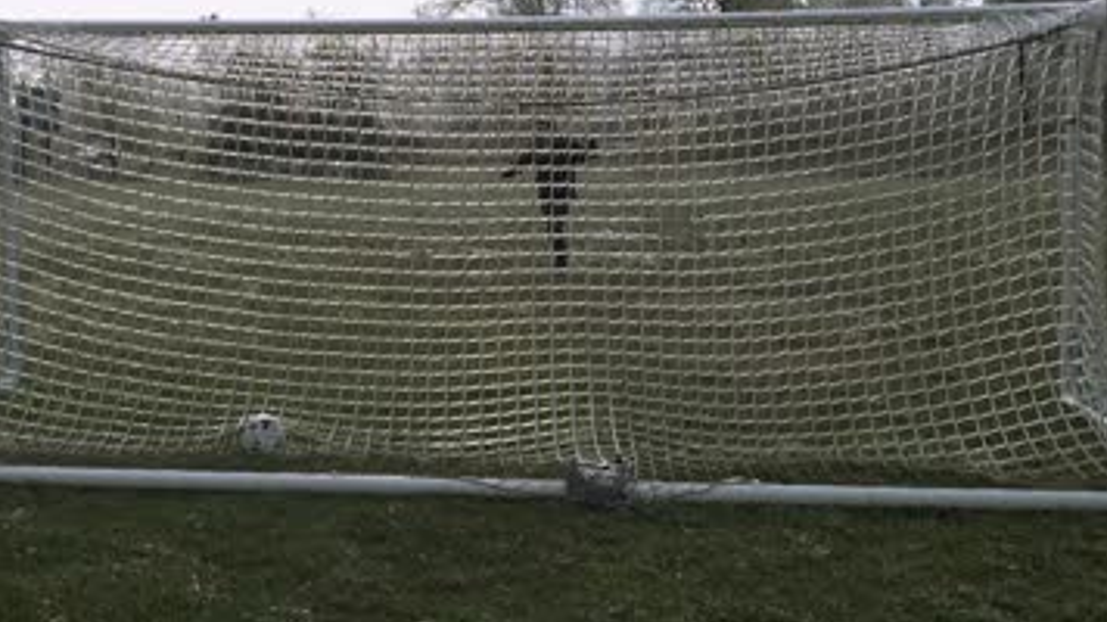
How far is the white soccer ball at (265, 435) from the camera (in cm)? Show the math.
Edges: (239, 432), (287, 432)
Real size ≈ 20.8 cm
Size in the image = 287 - 239 = 48 px
Focal length ≈ 1250 px
Depth = focal length × real size / size in the image = 1250 × 20.8 / 48 = 541.7 cm
